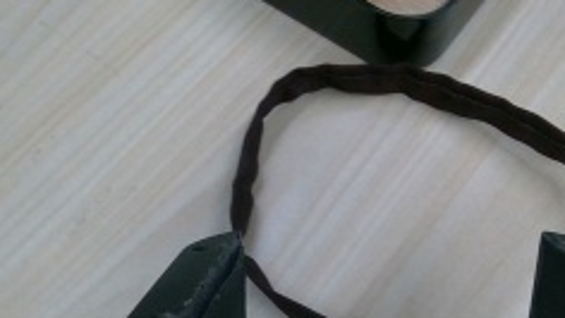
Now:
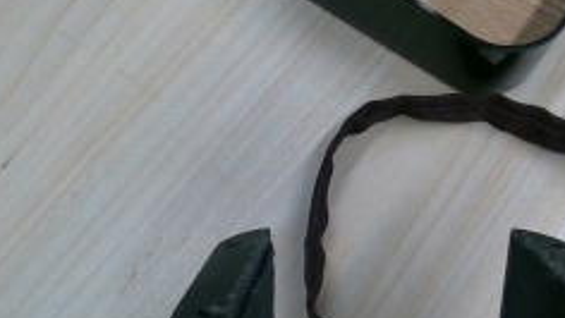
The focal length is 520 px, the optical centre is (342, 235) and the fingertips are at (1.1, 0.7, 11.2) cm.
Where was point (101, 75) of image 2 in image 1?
[71, 55]
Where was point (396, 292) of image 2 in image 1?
[317, 236]
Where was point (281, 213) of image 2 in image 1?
[218, 168]
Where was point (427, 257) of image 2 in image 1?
[346, 204]
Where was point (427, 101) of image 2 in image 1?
[345, 70]
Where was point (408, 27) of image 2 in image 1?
[339, 15]
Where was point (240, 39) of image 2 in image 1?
[193, 27]
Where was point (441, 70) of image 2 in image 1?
[363, 50]
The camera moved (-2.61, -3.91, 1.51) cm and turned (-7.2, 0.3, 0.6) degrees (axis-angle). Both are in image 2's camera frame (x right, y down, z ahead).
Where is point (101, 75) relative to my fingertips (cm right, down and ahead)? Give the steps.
Same point in image 1: (71, 55)
Lens distortion: small
Corrected for the turn = (71, 55) rotated by (7.2, -0.3, -0.6) degrees = (50, -19)
Disparity in y = -19 - 75 = -94 px
Pixels from centre = -19 - 235 = -254 px
Depth = (focal length · move down - pixels from centre · move ahead) / disparity = (520 · (-3.91) - (-254) · 1.51) / (-94) = (-2033.2 - (-383.54)) / (-94) = -1649.66 / (-94) = 17.5 cm
Right of the camera = (x - centre x) · depth / focal length = (101 - 342) · 17.5 / 520 = -8.1 cm
Down from the camera = (y - centre y) · depth / focal length = (75 - 235) · 17.5 / 520 = -5.4 cm
From the fingertips = (right, down, depth) - fingertips = (-8.1, -5.4, 17.5) - (1.1, 0.7, 11.2) = (-9.2, -6.1, 6.3) cm
Between the fingers? no
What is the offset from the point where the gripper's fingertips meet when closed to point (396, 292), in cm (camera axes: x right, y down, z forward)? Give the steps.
Same point in image 1: (317, 236)
Lens distortion: small
Corrected for the turn = (317, 236) rotated by (7.2, -0.3, -0.6) degrees = (314, 171)
Disparity in y = 171 - 292 = -121 px
Pixels from centre = 171 - 235 = -64 px
Depth = (focal length · move down - pixels from centre · move ahead) / disparity = (520 · (-3.91) - (-64) · 1.51) / (-121) = (-2033.2 - (-96.64)) / (-121) = -1936.56 / (-121) = 16.0 cm
Right of the camera = (x - centre x) · depth / focal length = (396 - 342) · 16.0 / 520 = 1.7 cm
Down from the camera = (y - centre y) · depth / focal length = (292 - 235) · 16.0 / 520 = 1.8 cm
From the fingertips = (right, down, depth) - fingertips = (1.7, 1.8, 16.0) - (1.1, 0.7, 11.2) = (0.6, 1.1, 4.8) cm
Between the fingers? no
